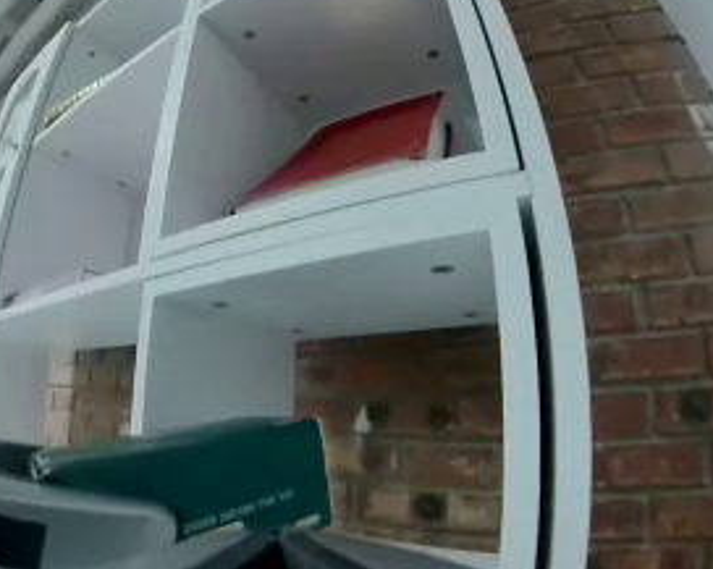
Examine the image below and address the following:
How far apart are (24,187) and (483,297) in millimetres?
707

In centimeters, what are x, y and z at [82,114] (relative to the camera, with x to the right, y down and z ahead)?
(-40.6, -27.9, 50.2)

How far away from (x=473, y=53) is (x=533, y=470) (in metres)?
0.239

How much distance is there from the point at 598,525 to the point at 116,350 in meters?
0.899

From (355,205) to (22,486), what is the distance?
0.721 feet

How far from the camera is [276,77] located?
1.638 feet

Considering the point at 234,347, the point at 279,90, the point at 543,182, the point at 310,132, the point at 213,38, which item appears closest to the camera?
the point at 543,182

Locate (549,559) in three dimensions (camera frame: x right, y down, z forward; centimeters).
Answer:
(9.6, 12.3, 15.5)

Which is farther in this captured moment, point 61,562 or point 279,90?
point 279,90

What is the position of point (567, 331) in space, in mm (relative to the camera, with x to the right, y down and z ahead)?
(99, 20, 180)

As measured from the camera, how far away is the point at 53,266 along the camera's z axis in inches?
22.05

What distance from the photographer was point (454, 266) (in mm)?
251

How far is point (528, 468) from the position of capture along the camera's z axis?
164mm

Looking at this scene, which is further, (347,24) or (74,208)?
(74,208)

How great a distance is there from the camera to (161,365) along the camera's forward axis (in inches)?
11.38

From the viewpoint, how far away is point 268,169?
1.559ft

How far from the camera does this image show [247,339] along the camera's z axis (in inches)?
15.82

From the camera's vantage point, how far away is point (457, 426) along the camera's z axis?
1.538 ft

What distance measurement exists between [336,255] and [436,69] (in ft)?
1.295

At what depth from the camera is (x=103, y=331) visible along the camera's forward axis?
523mm

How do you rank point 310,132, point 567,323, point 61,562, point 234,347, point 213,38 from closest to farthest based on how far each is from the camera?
point 61,562 → point 567,323 → point 234,347 → point 213,38 → point 310,132

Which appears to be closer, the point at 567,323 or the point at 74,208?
the point at 567,323

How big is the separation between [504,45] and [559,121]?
362mm
